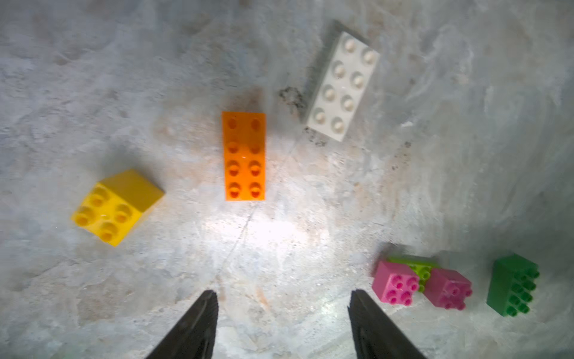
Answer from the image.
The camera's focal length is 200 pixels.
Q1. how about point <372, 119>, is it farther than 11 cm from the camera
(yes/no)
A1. yes

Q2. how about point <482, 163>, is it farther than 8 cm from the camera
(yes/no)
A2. yes

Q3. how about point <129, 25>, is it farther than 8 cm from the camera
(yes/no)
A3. yes

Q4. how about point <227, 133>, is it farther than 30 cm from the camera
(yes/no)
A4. no

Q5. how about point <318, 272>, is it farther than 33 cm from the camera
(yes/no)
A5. no

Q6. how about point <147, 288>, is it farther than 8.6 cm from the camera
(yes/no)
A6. yes

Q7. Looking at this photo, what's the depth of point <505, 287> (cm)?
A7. From where the picture was taken, point <505, 287> is about 24 cm away.

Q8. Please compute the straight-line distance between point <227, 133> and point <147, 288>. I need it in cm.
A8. The distance from point <227, 133> to point <147, 288> is 16 cm.

